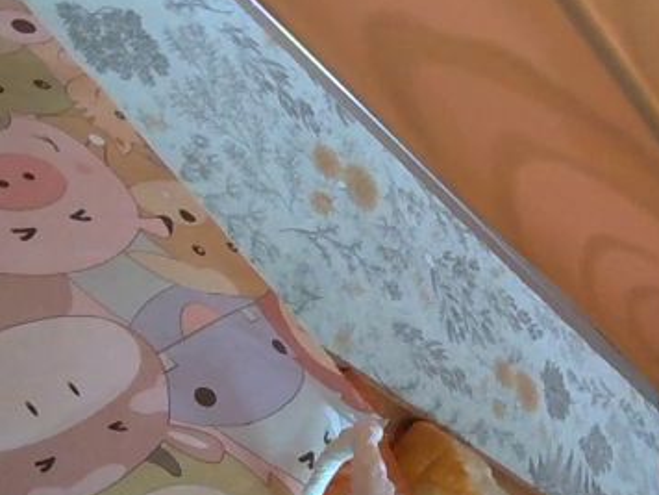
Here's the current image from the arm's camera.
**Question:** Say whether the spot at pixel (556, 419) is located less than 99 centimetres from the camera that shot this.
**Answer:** yes

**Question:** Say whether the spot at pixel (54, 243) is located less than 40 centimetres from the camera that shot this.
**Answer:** yes

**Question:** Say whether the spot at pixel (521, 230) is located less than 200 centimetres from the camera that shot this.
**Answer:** yes

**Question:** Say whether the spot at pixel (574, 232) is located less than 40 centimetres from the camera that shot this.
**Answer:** no

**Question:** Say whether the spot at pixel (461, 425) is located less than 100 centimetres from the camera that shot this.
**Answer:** yes

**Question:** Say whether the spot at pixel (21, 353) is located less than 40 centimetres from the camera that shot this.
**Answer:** yes

